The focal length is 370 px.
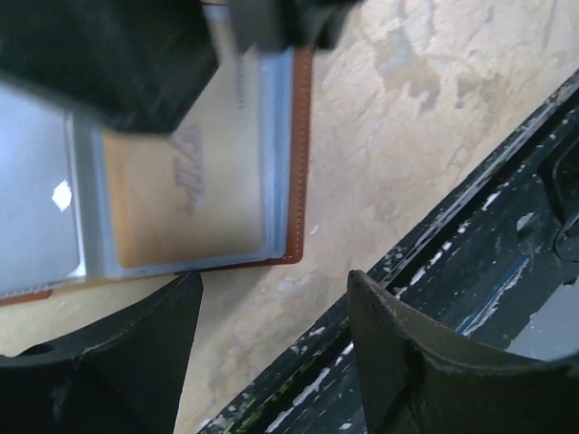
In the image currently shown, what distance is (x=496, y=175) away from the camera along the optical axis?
9.18 inches

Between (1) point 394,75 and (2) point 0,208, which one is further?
(1) point 394,75

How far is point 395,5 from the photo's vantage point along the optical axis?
0.172 m

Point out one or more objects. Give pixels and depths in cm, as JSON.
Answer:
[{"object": "tan card", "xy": [193, 193], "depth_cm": 14.2}]

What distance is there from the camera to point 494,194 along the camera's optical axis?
0.756ft

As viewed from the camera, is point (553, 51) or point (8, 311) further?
point (553, 51)

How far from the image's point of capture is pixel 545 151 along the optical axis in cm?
24.3

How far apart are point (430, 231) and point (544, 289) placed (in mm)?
128

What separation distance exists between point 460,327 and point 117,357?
225 millimetres

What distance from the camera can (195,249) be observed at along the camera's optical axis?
14.9 centimetres

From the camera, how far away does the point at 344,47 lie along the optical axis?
0.165 m

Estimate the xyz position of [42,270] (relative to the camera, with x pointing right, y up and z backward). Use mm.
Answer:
(-87, -19, -130)

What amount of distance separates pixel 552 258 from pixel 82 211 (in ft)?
0.988

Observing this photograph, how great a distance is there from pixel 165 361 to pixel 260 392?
0.101 metres

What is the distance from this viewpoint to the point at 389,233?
0.666 feet

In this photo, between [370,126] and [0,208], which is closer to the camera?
[0,208]

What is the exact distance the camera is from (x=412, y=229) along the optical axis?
0.211 metres

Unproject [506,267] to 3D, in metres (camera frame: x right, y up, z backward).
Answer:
(0.147, -0.034, -0.249)
